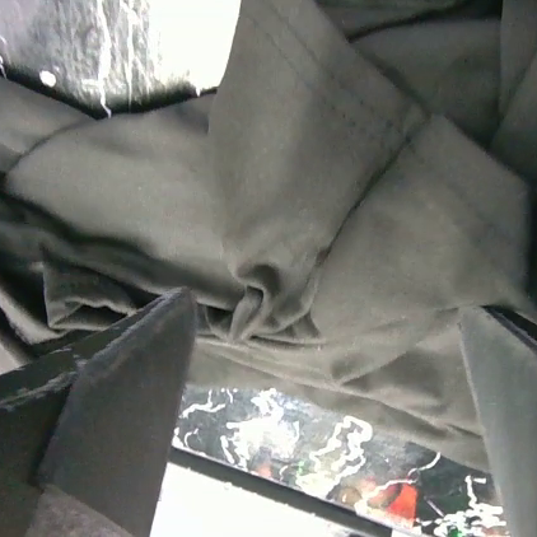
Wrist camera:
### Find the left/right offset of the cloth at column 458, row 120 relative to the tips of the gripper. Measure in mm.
36 millimeters to the right to line up with the cloth at column 458, row 120.

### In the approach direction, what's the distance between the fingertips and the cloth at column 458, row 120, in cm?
2.6 centimeters ahead.

